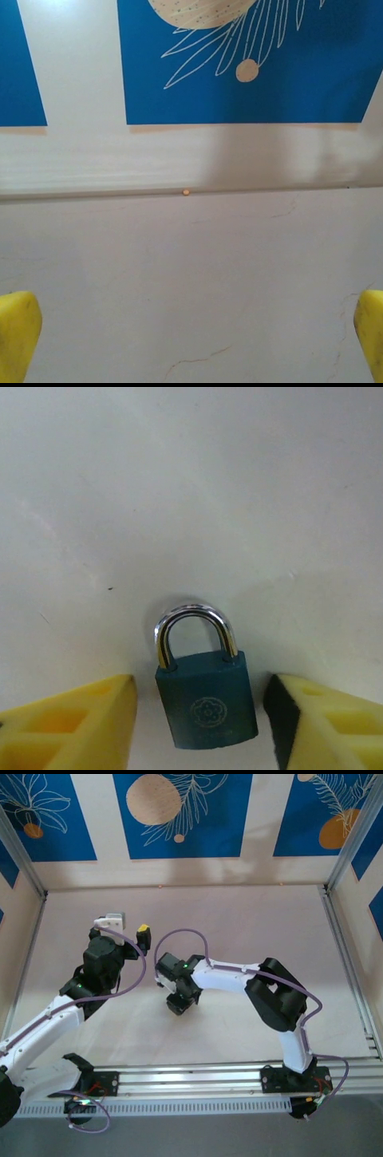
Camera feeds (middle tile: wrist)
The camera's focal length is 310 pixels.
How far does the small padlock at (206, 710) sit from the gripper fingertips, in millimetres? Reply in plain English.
The small padlock at (206, 710) lies roughly 10 millimetres from the fingertips.
